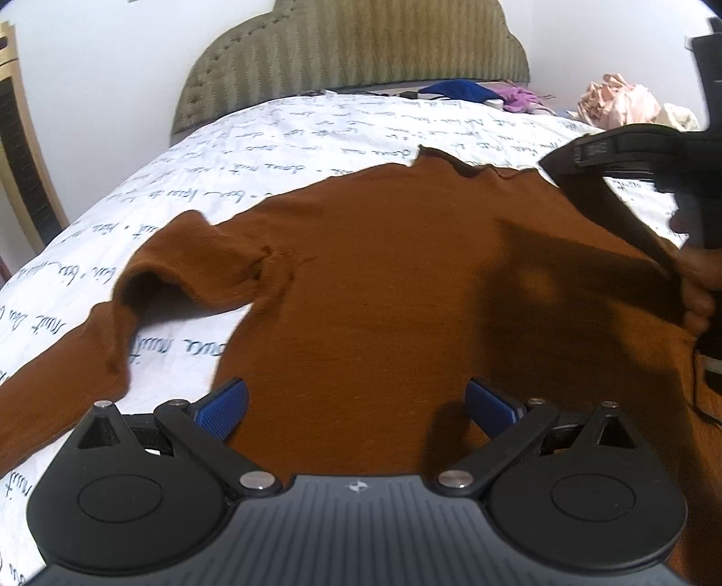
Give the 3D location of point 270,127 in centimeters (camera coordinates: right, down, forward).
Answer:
(-14.2, -27.9, 48.8)

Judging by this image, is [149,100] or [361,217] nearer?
[361,217]

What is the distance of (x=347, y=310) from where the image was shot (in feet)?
0.677

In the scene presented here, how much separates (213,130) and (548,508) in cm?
73.1

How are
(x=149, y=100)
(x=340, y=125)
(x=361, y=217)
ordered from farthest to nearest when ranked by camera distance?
(x=149, y=100) → (x=340, y=125) → (x=361, y=217)

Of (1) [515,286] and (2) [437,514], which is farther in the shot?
(1) [515,286]

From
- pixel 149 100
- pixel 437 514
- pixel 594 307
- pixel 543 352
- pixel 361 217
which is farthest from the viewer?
pixel 149 100

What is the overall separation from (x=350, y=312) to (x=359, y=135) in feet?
1.109

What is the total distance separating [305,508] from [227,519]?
0.57 inches

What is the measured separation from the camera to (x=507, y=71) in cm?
152.8

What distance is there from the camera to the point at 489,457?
0.216ft

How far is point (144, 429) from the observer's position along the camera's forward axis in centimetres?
7.8

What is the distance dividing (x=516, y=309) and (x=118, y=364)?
256 mm

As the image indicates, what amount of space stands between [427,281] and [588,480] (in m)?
0.185

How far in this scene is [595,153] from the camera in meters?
0.134

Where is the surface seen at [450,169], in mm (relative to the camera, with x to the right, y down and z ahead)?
(108, -149, 360)

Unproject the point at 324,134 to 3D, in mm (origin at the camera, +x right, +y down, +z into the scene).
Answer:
(-49, -246, 461)

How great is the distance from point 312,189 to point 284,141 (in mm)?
165

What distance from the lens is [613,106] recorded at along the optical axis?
65.5 centimetres

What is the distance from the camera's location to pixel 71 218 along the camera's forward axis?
738 millimetres

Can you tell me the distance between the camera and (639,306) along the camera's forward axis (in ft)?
0.668

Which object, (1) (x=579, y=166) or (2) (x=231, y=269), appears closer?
(1) (x=579, y=166)

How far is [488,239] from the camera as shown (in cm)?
26.5
